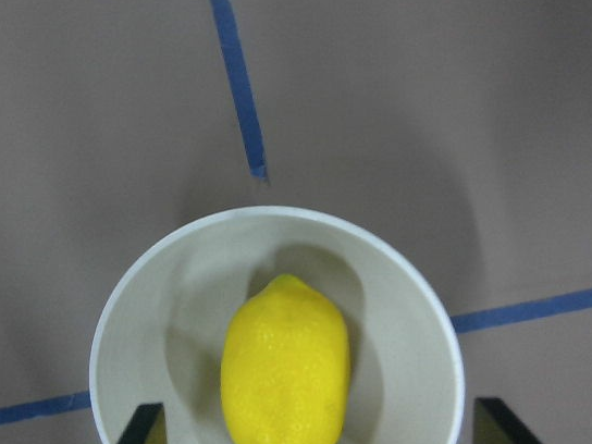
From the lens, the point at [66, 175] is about 26.5 cm away.
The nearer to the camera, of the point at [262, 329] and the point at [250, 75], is the point at [262, 329].
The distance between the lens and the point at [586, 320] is 26.0 cm.
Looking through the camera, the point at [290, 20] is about 24.6 cm away.
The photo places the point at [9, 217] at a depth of 27.0 cm.
